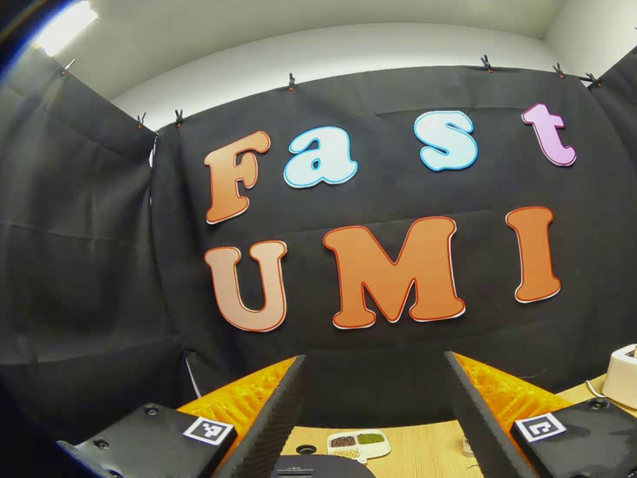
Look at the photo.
From where the picture was taken, the spot at 484,426 is about 65 millimetres away.
Out of the spot at 418,154 and the spot at 506,313, closest to the camera is the spot at 506,313.
The distance from the camera to the spot at 199,151 is 1063 millimetres.
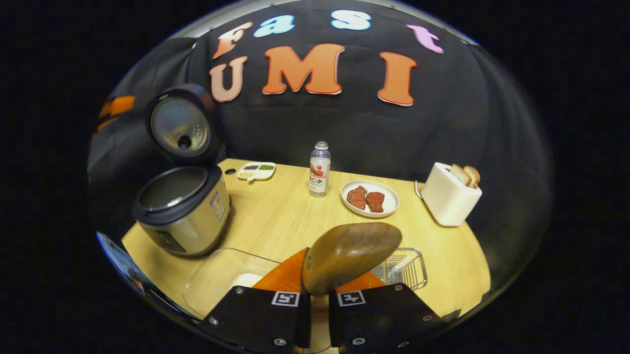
From where the picture was taken, the bottle located at 320,169 is about 470 millimetres away.
Out of the spot at 417,197 and the spot at 244,165, closest to the camera is the spot at 417,197.
The distance from the camera to the spot at 242,102 is 625 millimetres.
